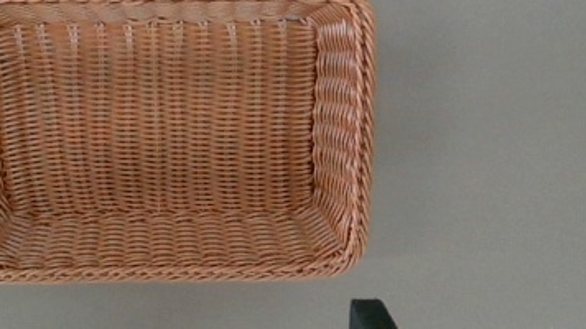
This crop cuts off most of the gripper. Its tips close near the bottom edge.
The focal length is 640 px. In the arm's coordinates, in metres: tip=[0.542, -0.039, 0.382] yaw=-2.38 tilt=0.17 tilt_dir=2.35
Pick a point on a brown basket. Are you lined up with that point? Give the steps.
Brown basket: at (134, 130)
Going straight down, the gripper lands at: (188, 32)
Gap right in the image ≈ -0.049 m
Gap up in the image ≈ -0.085 m
Image right, in the arm's axes = (cos(yaw), sin(yaw)) = (cos(-2.38), sin(-2.38)) = (-0.724, -0.690)
Image up, in the arm's axes = (-sin(yaw), cos(yaw)) = (0.690, -0.724)
Move = gap right × image right + gap up × image up = -0.049 × (-0.724, -0.690) + (-0.085) × (0.690, -0.724) = (-0.023, 0.095) m
New position = tip + move = (0.542, -0.039) + (-0.023, 0.095) = (0.519, 0.056) m
Distance to move = √((-0.023)² + 0.095²) = 0.098 m
Lined up (within 0.02 m)? 0.098 ≥ 0.02, so no
